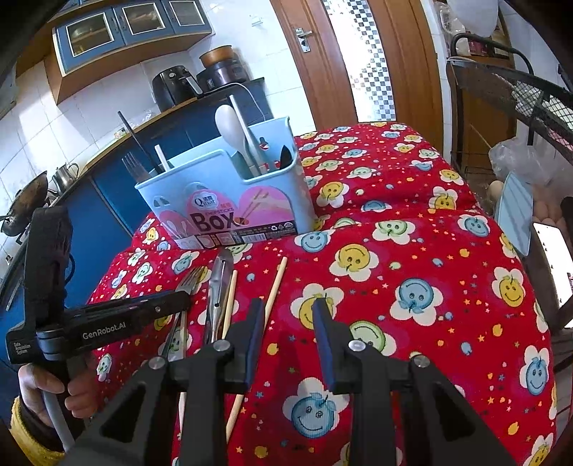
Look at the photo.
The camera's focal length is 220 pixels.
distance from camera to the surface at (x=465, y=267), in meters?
0.13 m
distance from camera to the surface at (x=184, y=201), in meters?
0.21 m
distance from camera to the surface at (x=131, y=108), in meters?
0.88 m
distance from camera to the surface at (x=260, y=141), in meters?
0.21 m
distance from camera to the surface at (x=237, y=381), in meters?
0.06 m
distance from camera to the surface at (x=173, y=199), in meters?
0.21 m
